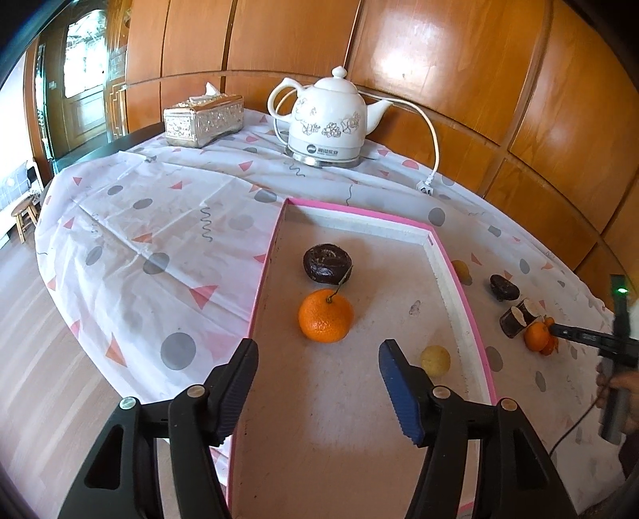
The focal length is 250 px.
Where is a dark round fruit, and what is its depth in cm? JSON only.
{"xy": [326, 264], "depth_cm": 21.4}
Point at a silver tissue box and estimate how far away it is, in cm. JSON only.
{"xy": [204, 119], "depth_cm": 39.4}
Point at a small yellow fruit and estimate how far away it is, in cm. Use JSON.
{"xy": [435, 360], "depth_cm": 16.9}
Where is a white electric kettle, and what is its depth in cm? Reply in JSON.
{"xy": [328, 124], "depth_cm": 36.2}
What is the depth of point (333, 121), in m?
0.359
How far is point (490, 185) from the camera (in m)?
0.426
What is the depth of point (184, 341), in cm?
16.7
